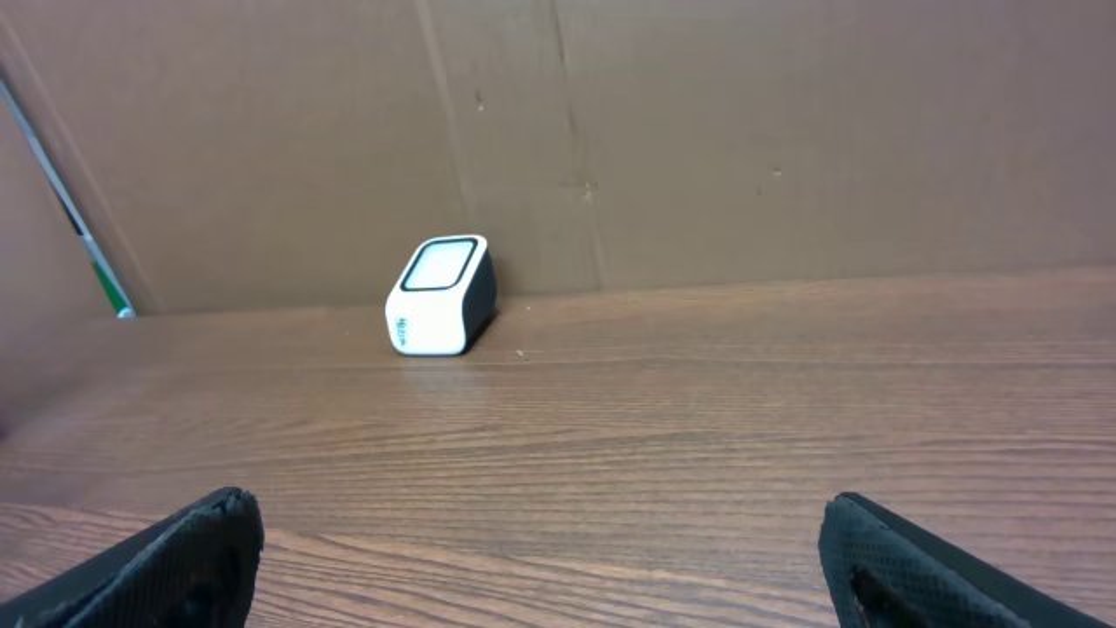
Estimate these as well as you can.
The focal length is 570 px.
- Is the small white box-shaped scanner at (440,307) small enough across to fit a 200 mm opening? Yes or no?
- yes
